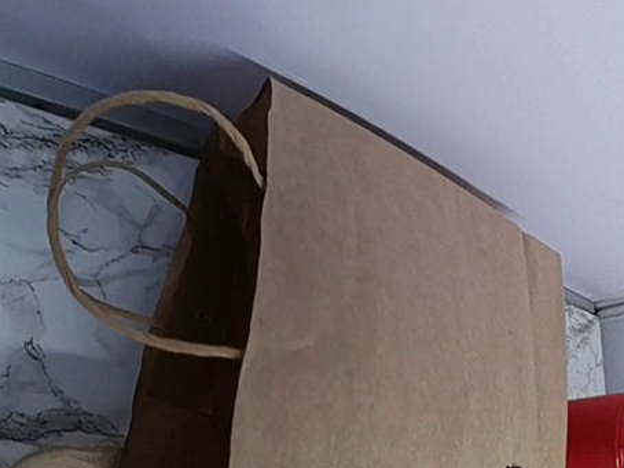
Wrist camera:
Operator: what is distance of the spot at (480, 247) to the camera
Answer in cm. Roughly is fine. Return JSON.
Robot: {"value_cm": 30}
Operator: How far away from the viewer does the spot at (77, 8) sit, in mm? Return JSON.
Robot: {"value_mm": 237}
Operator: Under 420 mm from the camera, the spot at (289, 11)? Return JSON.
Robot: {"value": true}
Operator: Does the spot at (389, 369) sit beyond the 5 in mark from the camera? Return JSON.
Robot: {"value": true}
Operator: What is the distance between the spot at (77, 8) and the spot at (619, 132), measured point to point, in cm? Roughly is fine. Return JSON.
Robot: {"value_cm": 41}
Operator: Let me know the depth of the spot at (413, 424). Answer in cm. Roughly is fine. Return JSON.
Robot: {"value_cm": 19}
